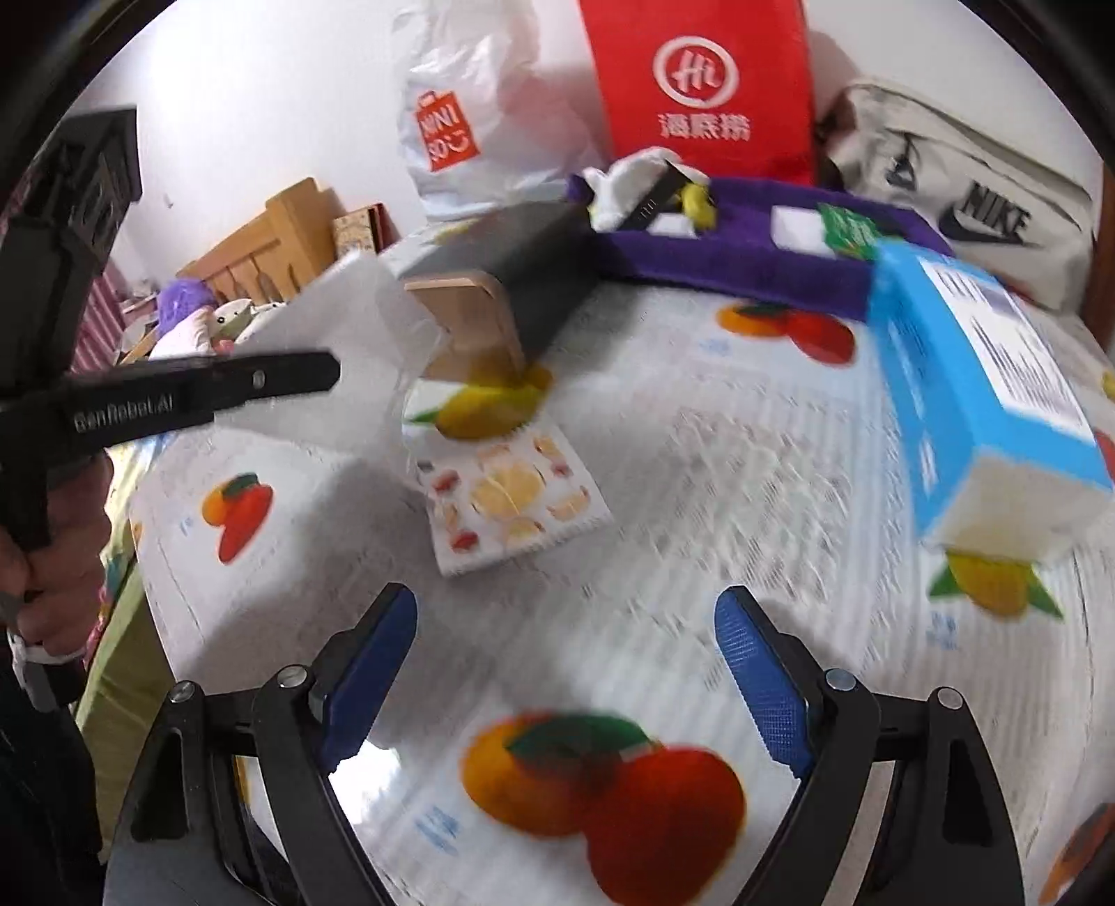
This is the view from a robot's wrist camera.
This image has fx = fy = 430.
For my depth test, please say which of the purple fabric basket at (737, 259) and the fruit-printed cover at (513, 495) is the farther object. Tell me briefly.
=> The purple fabric basket is further away.
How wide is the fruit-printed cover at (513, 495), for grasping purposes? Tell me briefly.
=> About 6.7 centimetres.
